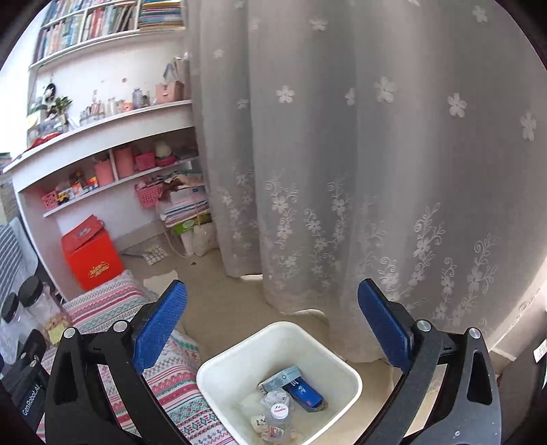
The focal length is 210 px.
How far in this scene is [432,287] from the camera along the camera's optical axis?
31.5 cm

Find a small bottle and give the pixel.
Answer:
(279, 416)

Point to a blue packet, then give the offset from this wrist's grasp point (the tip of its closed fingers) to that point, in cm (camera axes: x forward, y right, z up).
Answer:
[306,394], offset (26.2, 7.8, -38.5)

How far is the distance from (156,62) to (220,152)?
90.4cm

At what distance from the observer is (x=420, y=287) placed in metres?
0.33

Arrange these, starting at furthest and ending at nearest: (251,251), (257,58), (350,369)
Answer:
(251,251) → (257,58) → (350,369)

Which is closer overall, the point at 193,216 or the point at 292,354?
the point at 292,354

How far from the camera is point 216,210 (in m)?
0.72

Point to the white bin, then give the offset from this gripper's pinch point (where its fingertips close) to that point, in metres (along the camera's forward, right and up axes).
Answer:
[345,373], offset (0.149, 0.121, -0.220)

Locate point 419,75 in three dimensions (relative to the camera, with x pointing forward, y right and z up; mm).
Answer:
(182, 199, 202)

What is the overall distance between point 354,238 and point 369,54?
12.55 inches

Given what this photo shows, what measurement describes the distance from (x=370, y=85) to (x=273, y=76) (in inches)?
8.55

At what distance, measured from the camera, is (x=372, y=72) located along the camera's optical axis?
0.707ft

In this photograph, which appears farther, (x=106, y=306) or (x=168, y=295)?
(x=106, y=306)

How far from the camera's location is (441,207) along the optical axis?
0.855 ft

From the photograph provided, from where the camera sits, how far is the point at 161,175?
1096 millimetres

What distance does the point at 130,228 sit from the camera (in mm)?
1086

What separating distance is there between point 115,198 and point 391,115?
1.30 meters

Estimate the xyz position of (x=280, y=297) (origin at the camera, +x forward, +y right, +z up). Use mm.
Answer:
(632, 19, -233)

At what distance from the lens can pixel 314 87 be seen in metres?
0.35
